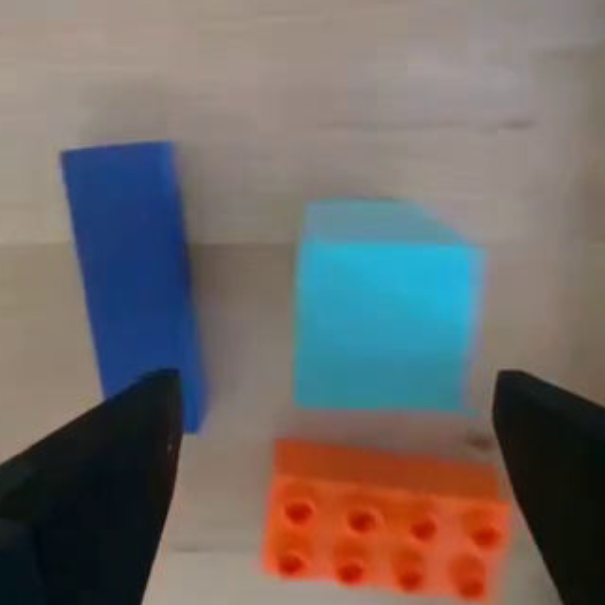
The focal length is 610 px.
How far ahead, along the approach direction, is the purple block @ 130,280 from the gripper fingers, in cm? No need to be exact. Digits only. 4
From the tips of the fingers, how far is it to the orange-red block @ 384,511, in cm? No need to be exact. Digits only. 6
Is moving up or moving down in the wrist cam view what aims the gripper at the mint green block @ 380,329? up
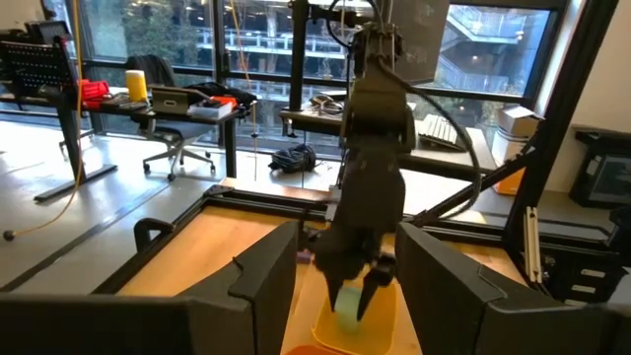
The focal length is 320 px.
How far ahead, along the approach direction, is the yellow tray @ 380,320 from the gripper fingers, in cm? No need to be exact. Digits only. 27
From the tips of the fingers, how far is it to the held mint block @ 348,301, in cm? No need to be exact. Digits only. 35
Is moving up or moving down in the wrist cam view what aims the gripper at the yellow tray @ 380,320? down
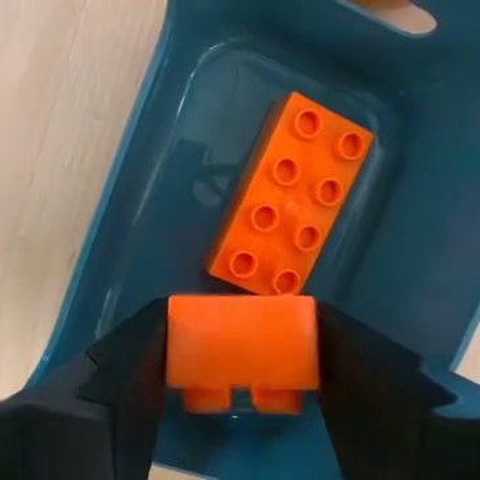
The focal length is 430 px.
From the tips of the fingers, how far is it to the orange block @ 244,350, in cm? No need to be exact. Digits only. 2
